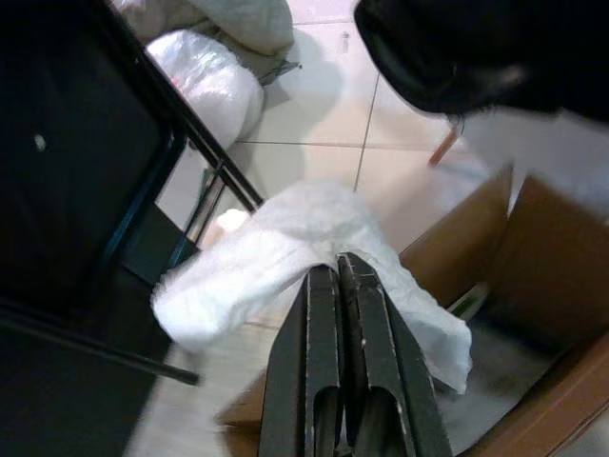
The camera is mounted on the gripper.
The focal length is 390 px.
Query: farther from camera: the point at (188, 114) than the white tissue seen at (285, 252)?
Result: Yes
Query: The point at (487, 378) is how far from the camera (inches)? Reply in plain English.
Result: The point at (487, 378) appears at a camera distance of 23.3 inches.
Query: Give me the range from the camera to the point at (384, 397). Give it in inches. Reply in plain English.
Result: The point at (384, 397) has a depth from the camera of 2.6 inches.
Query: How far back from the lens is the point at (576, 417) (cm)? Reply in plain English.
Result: The z-distance from the camera to the point at (576, 417) is 37.1 centimeters.
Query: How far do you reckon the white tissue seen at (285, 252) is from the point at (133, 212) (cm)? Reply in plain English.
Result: The straight-line distance between the white tissue seen at (285, 252) and the point at (133, 212) is 60.1 centimeters.
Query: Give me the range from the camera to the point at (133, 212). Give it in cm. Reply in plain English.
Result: The distance from the camera to the point at (133, 212) is 64.1 centimeters.
